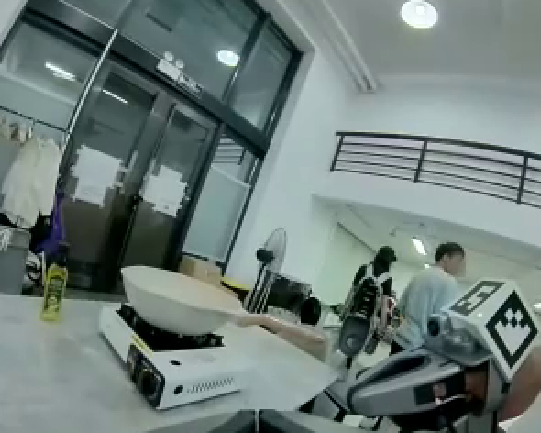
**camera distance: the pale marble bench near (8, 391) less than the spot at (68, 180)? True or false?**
true

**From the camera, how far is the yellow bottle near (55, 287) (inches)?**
The yellow bottle near (55, 287) sits about 22.2 in away.

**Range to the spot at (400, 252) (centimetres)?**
Roughly 631.4 cm.

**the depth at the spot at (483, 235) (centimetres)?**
It's 353.5 cm away.

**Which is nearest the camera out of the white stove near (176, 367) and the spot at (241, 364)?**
The white stove near (176, 367) is the nearer one.

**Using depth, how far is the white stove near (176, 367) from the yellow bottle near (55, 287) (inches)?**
It comes to 15.6 in.

